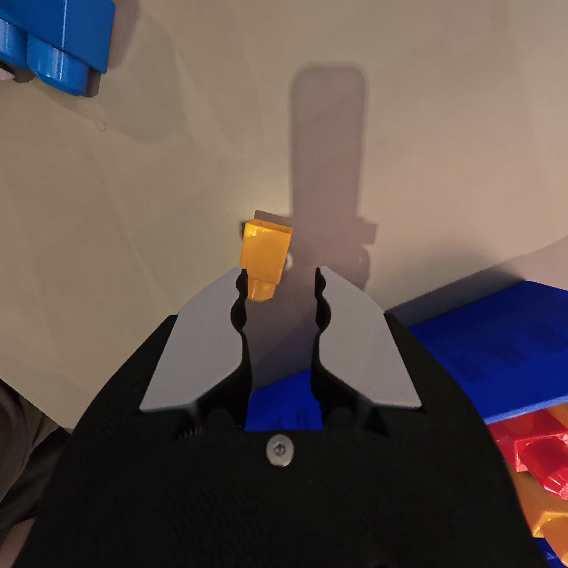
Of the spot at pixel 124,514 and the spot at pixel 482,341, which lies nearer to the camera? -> The spot at pixel 124,514
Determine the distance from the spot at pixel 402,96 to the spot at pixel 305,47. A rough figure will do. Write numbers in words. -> Seven centimetres
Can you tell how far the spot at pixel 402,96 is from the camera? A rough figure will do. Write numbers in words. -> Fifteen centimetres
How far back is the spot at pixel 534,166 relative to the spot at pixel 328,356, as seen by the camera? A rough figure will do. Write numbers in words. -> Nine centimetres
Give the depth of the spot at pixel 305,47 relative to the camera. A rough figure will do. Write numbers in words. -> Fifteen centimetres
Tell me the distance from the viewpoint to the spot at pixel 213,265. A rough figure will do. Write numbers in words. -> Twenty centimetres
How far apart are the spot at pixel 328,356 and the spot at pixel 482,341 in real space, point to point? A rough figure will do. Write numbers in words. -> Fourteen centimetres
